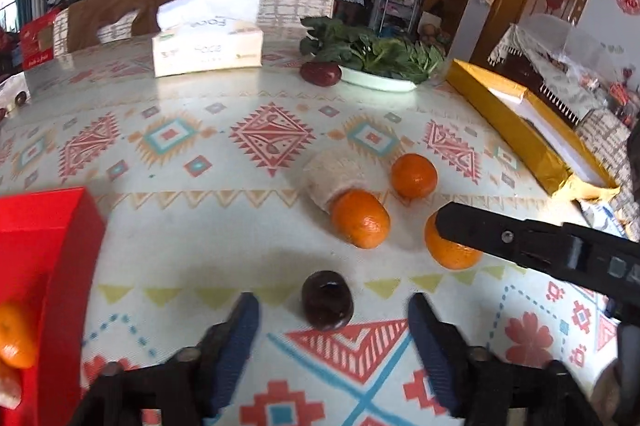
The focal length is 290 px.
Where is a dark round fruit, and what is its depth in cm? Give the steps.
Location: (326, 297)
Endpoints: (319, 270), (333, 330)
Size in pixels = √((333 - 319)² + (330 - 270)²) = 62 px
Real size ≈ 2.8 cm
Distance from the camera = focal length · real size / size in pixels = 290 · 2.8 / 62 = 13.1 cm
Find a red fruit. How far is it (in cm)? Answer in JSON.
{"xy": [320, 74], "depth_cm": 29.3}
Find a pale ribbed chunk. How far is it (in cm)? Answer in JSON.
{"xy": [335, 177], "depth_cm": 16.4}
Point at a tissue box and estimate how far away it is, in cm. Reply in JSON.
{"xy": [208, 46], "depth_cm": 26.8}
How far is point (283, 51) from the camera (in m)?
0.382
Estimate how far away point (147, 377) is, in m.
0.061
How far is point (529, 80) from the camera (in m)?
1.188
